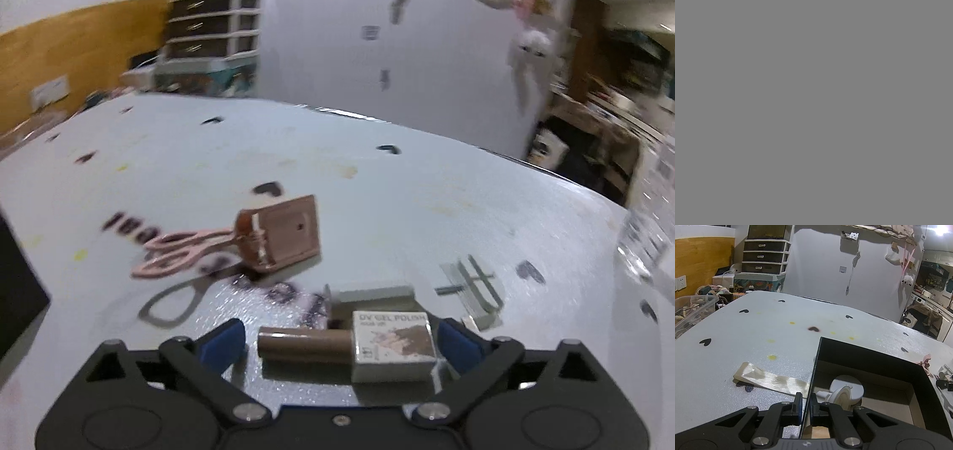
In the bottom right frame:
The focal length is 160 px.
Is the table at pixel [728, 342] nearer to the camera than the box at pixel [873, 357], or the other way round? box
So how far away from us is the ribbon at pixel [770, 379] in this picture in inches? Just the number. 8.7
farther from camera: the spot at [772, 278] than the spot at [699, 337]? Yep.
How far from the camera would you say the spot at [837, 291] is in inches? Just the number. 51.0
How far would I have to move to get from the ribbon at pixel [770, 379] to the spot at [774, 292] in a straight line in inches? Just the number. 19.5
Please compute the straight-line distance between the box at pixel [873, 357] and the table at pixel [728, 342]. Report lengths in inches. Just the number. 11.0
Give me the depth of the spot at [931, 378]. Report lengths in inches. Just the number. 12.7
